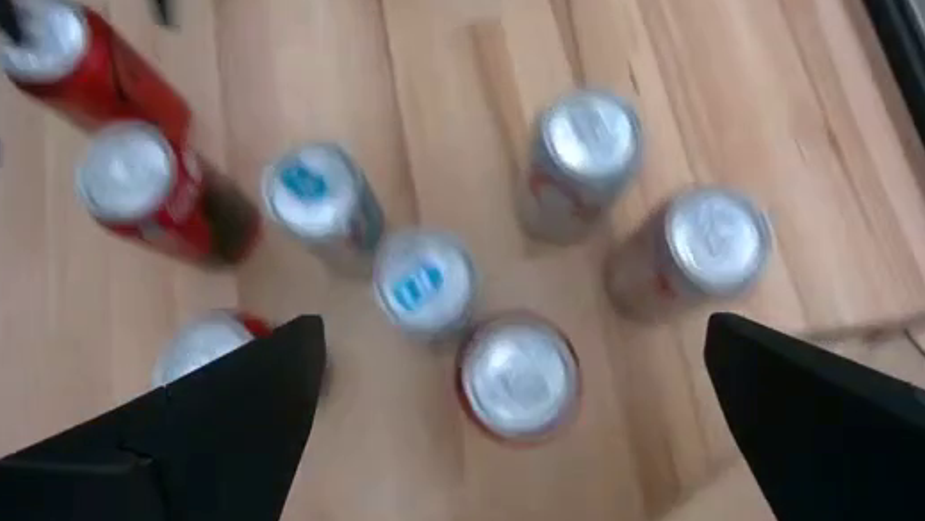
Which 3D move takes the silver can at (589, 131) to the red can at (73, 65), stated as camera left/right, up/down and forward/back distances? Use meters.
left by 0.293, up by 0.042 and forward by 0.018

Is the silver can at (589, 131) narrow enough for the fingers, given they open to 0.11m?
yes

